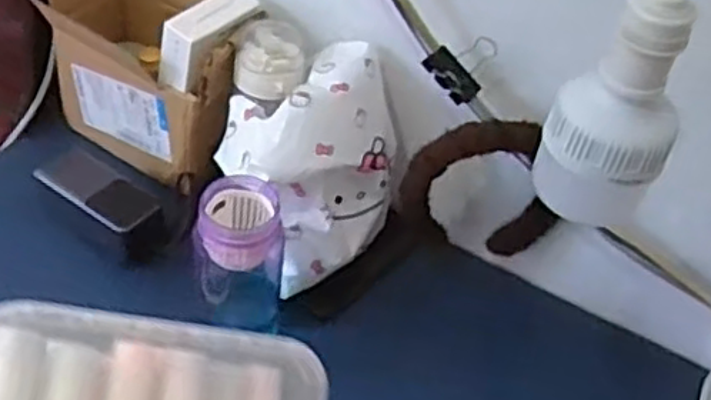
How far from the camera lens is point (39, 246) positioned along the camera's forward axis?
914 millimetres

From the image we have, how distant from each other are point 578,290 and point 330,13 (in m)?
0.373

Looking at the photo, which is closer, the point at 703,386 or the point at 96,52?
the point at 703,386

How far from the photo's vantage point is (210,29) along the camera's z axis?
2.560 feet

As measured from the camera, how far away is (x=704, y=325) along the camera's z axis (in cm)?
79.8

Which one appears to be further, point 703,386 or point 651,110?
point 703,386

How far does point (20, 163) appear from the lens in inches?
36.76

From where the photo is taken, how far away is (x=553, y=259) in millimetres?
860

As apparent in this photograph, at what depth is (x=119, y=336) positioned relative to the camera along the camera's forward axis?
203 mm

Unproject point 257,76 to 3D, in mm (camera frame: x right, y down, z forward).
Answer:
(-91, -115, 771)

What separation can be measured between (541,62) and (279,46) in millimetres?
241

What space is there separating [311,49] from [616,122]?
16.70 inches

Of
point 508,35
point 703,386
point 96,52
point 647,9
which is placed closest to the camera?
point 647,9

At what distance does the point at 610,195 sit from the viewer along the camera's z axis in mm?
504

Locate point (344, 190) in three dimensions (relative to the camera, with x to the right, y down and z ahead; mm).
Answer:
(-11, -9, 788)

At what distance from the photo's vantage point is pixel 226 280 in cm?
72.5

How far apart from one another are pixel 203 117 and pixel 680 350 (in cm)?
50.5

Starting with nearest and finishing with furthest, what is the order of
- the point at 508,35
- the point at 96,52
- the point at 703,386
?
the point at 508,35
the point at 703,386
the point at 96,52

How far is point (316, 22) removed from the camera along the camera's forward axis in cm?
83.0

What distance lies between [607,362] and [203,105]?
18.86 inches

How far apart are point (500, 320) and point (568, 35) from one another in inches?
13.58

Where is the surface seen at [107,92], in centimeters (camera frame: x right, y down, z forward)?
(-26.5, -11.5, 88.0)

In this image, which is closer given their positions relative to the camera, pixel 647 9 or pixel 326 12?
pixel 647 9
